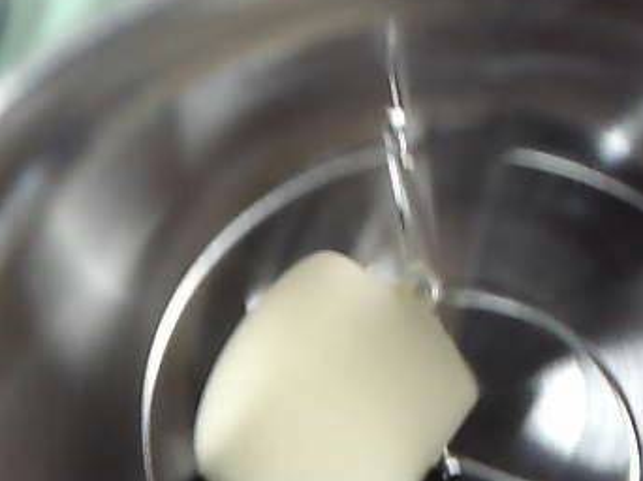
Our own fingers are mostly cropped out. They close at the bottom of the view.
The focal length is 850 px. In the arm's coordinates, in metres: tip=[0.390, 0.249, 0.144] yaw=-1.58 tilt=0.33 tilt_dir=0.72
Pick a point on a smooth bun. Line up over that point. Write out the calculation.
Smooth bun: pixel (328, 451)
Spot straight below the gripper: (320, 475)
Gap right in the picture ≈ 0.005 m
Gap up in the picture ≈ 0.011 m
Picture right, in the arm's axes = (cos(yaw), sin(yaw)) = (cos(-1.58), sin(-1.58)) = (-0.009, -1.000)
Picture up, in the arm's axes = (-sin(yaw), cos(yaw)) = (1.000, -0.009)
Move = gap right * picture right + gap up * picture up = 0.005 * (-0.009, -1.000) + 0.011 * (1.000, -0.009) = (0.011, -0.005) m
New position = tip + move = (0.390, 0.249) + (0.011, -0.005) = (0.401, 0.244) m
Distance to move = sqrt(0.011^2 + (-0.005)^2) = 0.012 m
Lined up before the move (within 0.02 m)? 0.012 < 0.02, so yes
